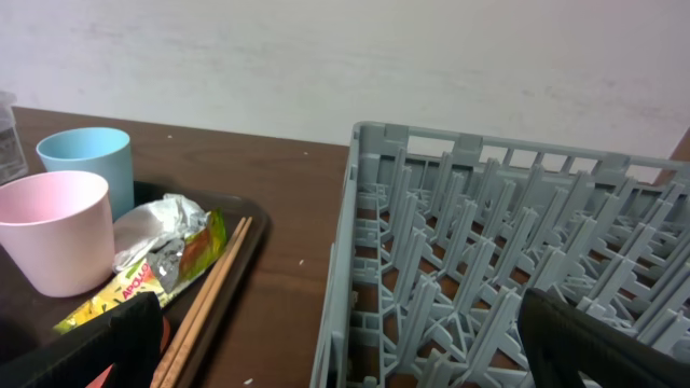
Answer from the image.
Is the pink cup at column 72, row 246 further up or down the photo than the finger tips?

up

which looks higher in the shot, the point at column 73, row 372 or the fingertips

the fingertips

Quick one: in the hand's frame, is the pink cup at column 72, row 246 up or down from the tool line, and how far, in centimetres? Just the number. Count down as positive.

6.7

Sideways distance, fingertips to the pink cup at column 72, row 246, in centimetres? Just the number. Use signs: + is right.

-19.3

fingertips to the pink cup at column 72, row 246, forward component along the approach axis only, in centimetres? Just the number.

13.6

